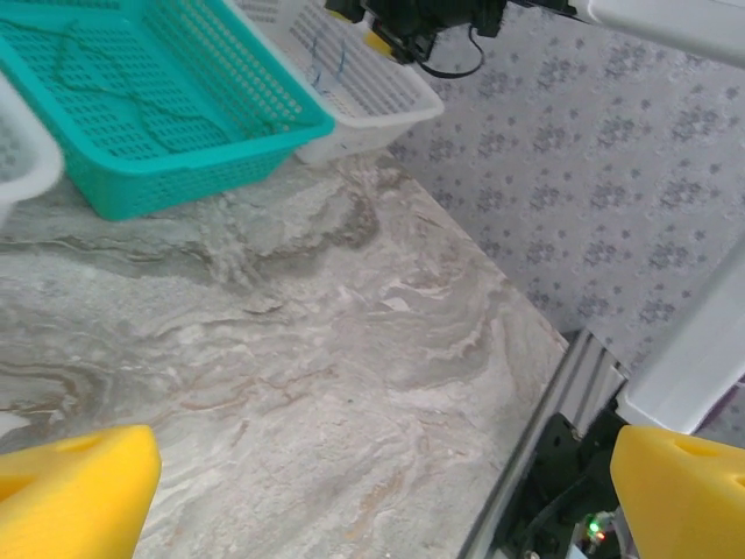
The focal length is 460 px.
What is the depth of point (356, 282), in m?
0.516
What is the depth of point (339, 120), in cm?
48.9
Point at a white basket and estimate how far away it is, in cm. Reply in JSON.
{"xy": [378, 98], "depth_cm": 71.3}
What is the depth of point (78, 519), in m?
0.071
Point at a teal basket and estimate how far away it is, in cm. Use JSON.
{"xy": [169, 107], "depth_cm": 51.7}
